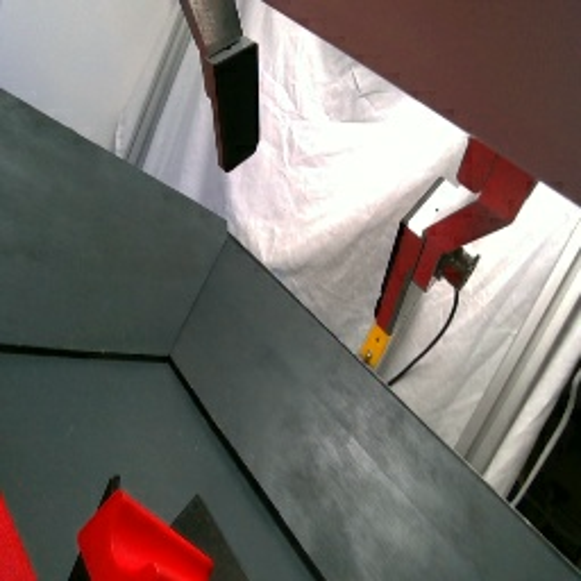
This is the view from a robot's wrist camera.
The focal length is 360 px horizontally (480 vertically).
The vector from the surface at (76,327) to the surface at (400,554) has a length of 413 millimeters.
The surface at (76,327) sits 410 millimeters from the camera.
Between the surface at (130,430) and the surface at (182,514), the more distant from the lens is the surface at (130,430).
The surface at (209,527) sits 297 millimeters from the camera.
